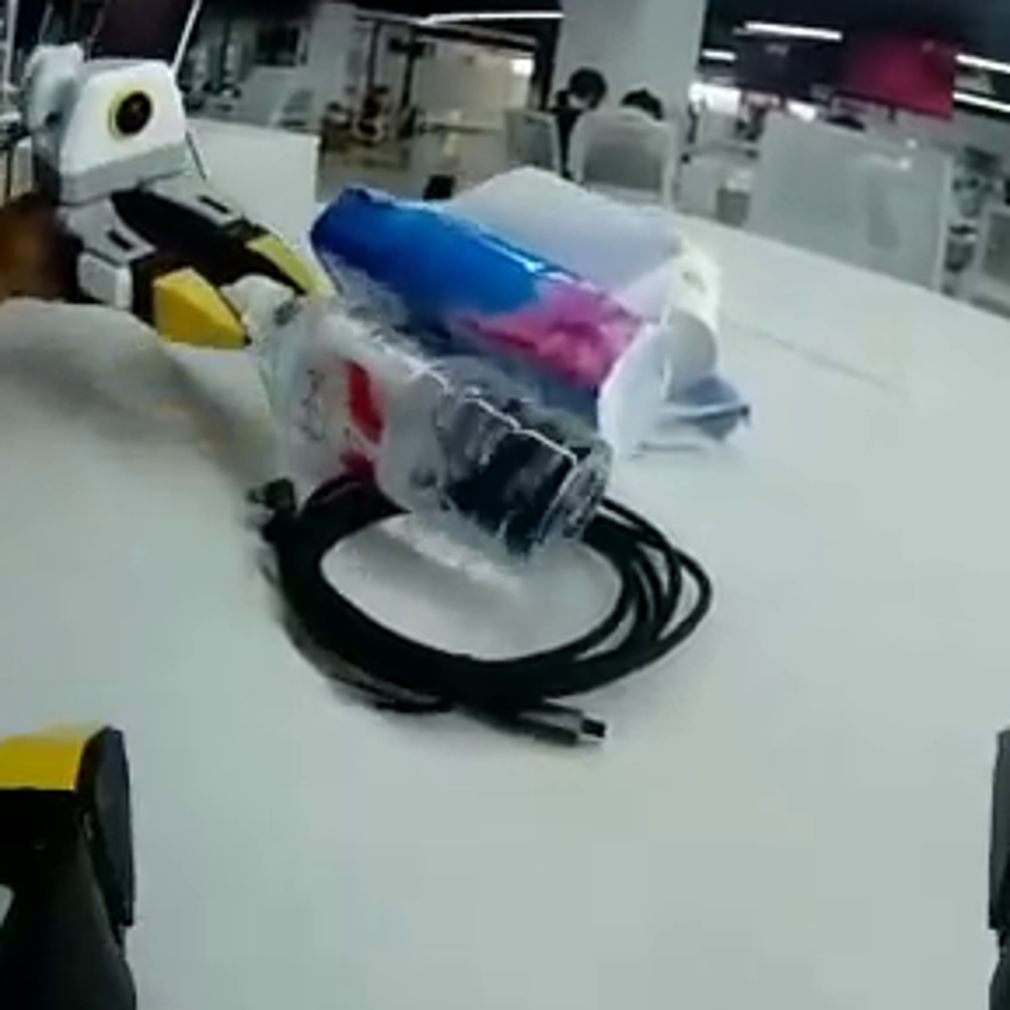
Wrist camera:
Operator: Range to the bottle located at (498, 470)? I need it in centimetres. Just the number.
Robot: 23.1
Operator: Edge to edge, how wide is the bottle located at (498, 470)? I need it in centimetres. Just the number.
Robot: 5.2
